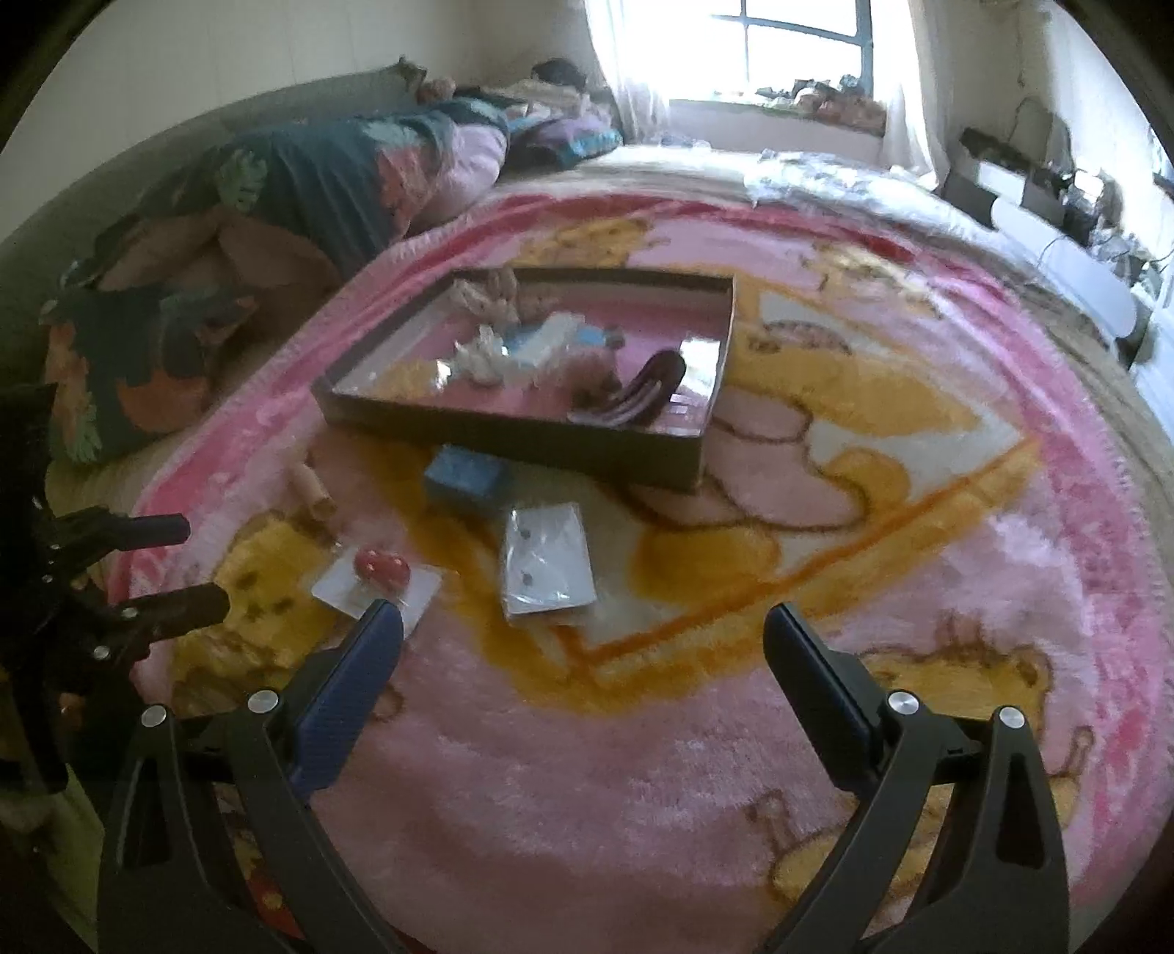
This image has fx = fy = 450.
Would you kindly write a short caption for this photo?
A gripper faces a shallow box of assorted items and a few loose objects on a pink patterned blanket.

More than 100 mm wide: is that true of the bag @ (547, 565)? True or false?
False.

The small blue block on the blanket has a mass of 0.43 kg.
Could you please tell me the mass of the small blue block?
0.43 kg

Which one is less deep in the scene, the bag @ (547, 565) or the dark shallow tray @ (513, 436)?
The bag.

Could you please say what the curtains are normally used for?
They are normally used to block or soften light and give privacy.

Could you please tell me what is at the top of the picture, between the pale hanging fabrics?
It is a window with bright daylight coming through it.

